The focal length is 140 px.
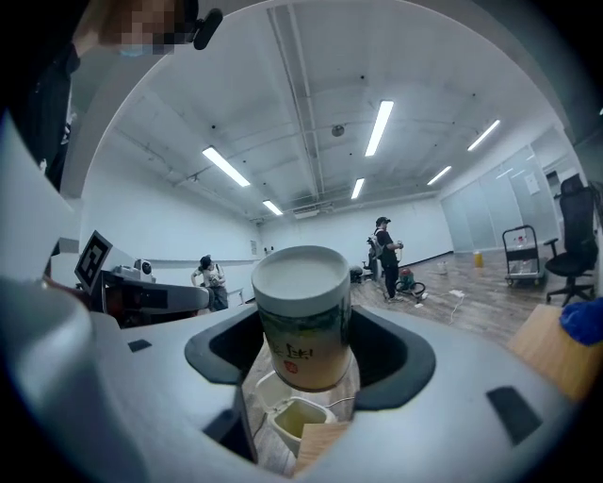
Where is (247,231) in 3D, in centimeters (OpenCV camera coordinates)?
(-220.6, -14.3, 513.6)

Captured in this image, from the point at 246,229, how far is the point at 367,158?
4.767 metres

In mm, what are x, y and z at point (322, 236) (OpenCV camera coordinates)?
(690, 37, 5632)

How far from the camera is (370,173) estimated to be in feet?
14.591

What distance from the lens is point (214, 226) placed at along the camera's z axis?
11.463 feet

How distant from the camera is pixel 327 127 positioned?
6.192 ft

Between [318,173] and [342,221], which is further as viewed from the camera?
[342,221]

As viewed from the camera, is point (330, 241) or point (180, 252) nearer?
point (180, 252)

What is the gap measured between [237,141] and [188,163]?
115.7cm

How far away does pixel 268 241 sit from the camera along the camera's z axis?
6013mm

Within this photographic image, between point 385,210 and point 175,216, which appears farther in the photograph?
point 385,210

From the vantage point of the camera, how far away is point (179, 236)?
2.397 meters

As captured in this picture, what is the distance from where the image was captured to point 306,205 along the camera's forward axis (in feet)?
16.246

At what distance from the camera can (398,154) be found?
3.549 meters

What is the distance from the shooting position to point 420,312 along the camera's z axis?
1577 millimetres

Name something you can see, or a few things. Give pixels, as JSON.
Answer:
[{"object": "cup", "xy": [302, 317]}, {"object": "trash bin", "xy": [300, 419]}]

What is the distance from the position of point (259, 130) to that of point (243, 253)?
12.437ft

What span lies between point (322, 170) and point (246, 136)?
243.4 centimetres
